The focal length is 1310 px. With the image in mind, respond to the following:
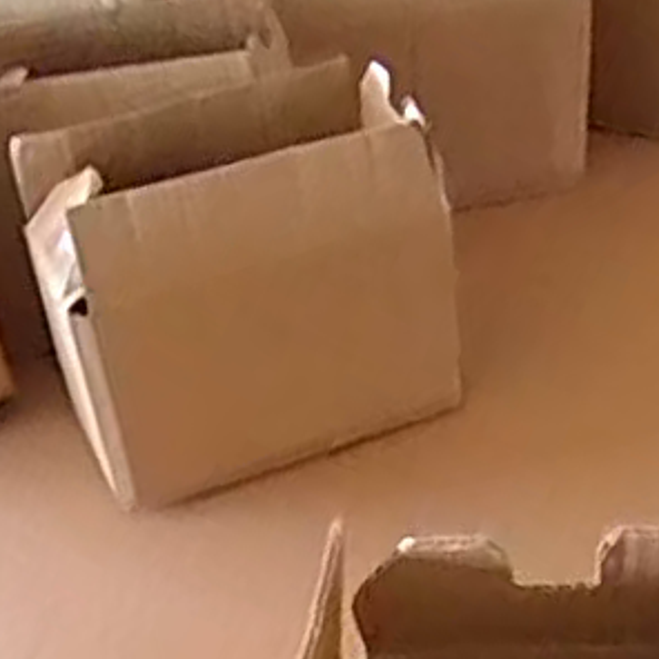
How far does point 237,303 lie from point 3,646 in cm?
19.8

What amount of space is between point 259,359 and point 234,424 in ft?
0.13

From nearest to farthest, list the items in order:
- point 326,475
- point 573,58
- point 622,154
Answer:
point 326,475, point 573,58, point 622,154

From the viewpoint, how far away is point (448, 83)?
88.5 centimetres

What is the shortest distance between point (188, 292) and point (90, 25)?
0.23 meters

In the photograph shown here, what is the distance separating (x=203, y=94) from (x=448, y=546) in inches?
14.35

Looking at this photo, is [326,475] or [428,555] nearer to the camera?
[428,555]

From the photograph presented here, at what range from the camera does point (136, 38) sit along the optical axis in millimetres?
796

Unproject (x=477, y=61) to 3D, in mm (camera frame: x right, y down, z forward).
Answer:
(101, -182, 878)

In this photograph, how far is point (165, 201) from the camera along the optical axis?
2.057 ft

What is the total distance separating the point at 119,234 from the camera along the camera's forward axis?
0.63 m

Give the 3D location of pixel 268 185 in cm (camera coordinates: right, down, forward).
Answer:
(-2.9, -6.9, 62.9)

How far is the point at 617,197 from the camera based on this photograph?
0.97 metres

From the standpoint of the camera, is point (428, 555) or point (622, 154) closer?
point (428, 555)

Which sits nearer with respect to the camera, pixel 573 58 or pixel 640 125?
pixel 573 58

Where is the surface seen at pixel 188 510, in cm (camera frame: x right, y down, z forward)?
(-7.4, 9.5, 70.1)

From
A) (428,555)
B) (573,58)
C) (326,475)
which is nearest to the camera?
(428,555)

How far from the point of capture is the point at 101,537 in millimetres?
695

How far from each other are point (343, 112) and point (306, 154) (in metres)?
0.10

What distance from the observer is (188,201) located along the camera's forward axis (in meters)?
0.63

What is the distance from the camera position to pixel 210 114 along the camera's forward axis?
2.234ft

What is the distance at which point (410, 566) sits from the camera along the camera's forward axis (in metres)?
0.38

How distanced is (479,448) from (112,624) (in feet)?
0.74
